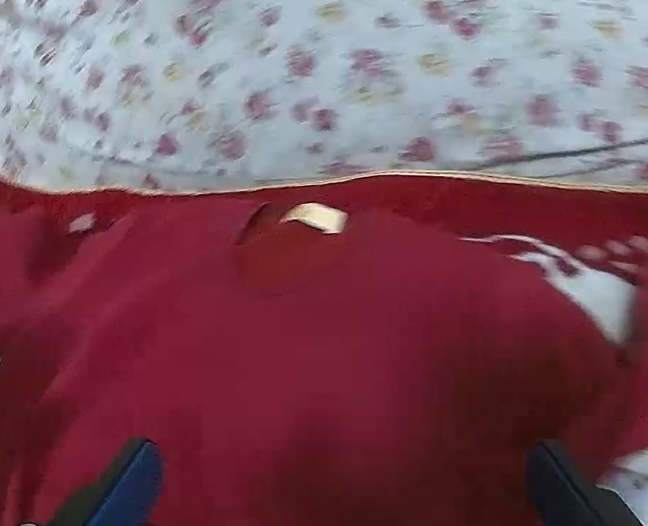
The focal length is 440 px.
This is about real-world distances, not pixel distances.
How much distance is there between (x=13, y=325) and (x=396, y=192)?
33.8 centimetres

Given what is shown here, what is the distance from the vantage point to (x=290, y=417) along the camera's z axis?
0.685 feet

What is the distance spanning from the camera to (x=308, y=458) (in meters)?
0.191

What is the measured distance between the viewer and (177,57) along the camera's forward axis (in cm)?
40.9

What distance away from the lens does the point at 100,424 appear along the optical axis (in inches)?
8.38

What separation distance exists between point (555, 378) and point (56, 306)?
1.128 feet

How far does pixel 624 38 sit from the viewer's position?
0.993ft

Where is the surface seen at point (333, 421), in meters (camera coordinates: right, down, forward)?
(0.004, 0.077, 0.204)

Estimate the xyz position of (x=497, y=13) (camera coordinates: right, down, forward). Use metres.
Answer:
(0.152, -0.231, 0.331)

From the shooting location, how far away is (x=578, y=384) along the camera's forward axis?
0.625ft

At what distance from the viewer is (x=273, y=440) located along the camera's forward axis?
200mm

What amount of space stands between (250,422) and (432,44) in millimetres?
337

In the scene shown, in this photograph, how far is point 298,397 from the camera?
0.218 meters

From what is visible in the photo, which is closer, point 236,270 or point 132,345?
point 132,345

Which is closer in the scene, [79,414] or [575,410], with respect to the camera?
[575,410]

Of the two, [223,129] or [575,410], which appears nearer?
[575,410]

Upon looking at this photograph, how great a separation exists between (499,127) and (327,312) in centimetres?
23.3
